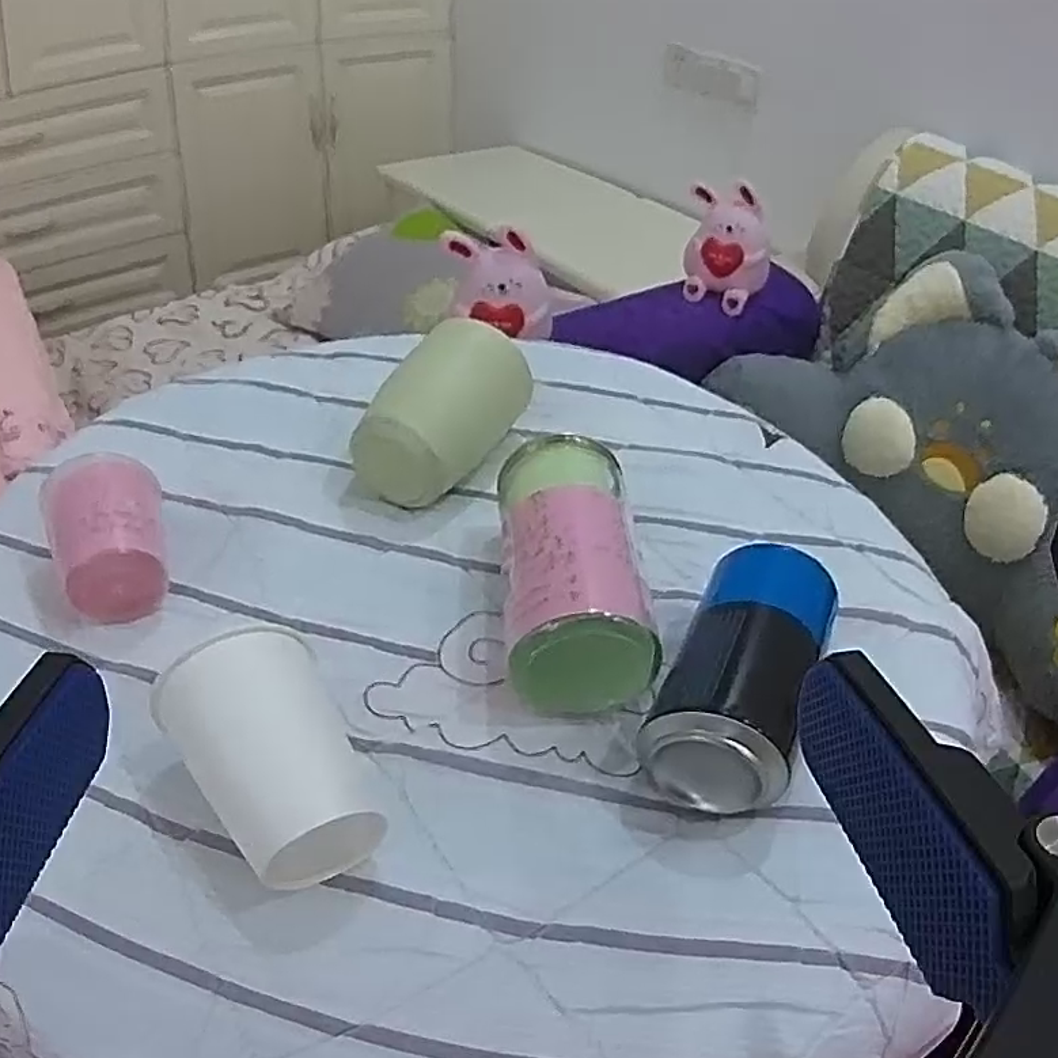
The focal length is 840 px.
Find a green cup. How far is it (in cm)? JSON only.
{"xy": [443, 409], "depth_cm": 46.3}
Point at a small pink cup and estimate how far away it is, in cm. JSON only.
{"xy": [107, 537], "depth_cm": 37.6}
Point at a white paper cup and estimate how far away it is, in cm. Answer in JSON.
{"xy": [270, 772], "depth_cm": 26.7}
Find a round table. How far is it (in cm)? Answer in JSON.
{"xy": [467, 1004], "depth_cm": 23.7}
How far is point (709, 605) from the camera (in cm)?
34.4
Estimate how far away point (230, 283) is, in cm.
214.4
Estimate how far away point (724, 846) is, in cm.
28.9
